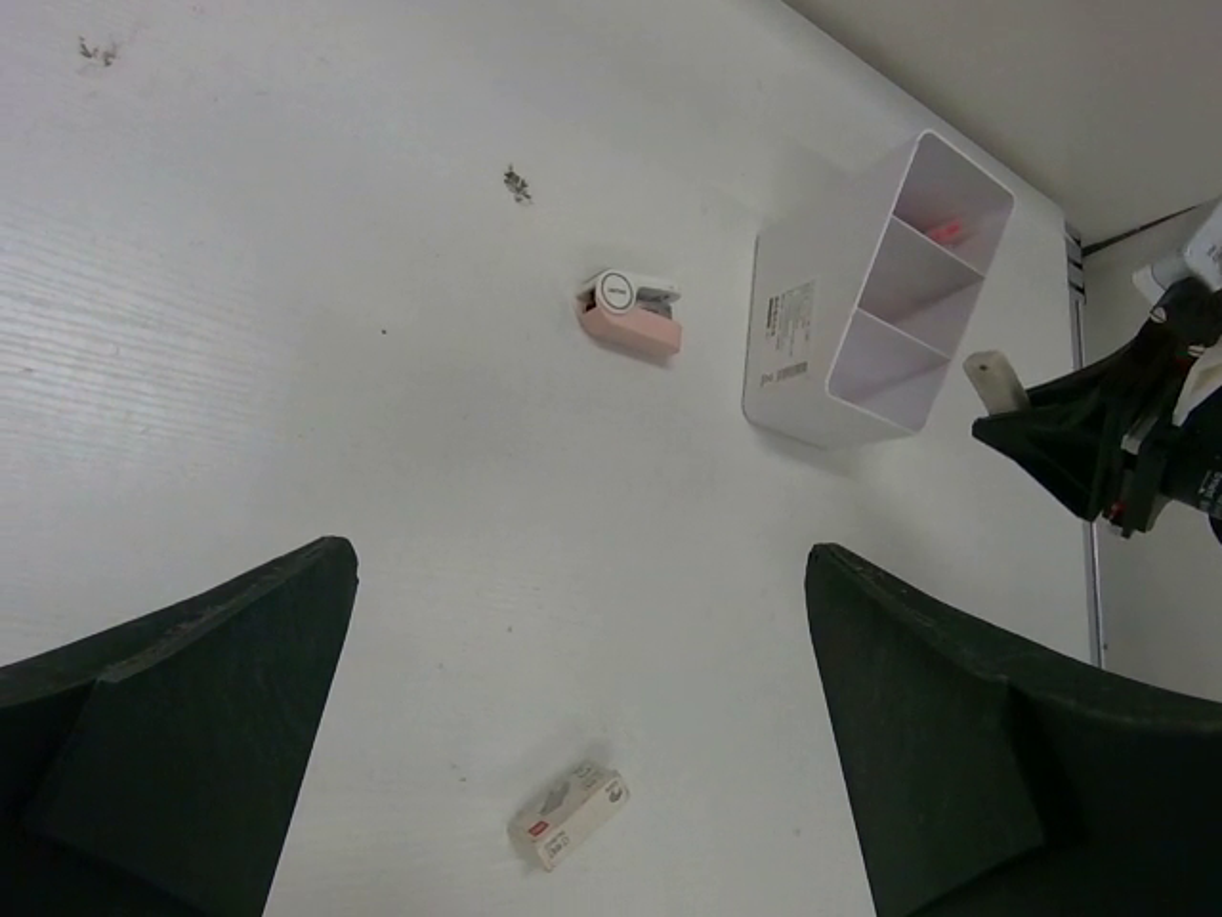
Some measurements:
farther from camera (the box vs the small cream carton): the box
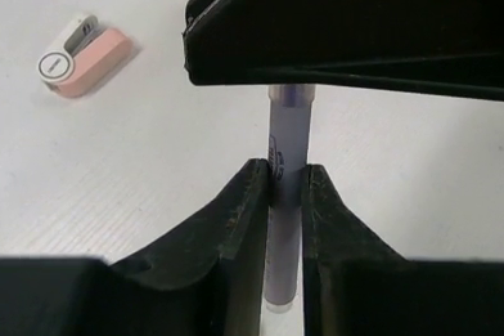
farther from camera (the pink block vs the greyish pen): the pink block
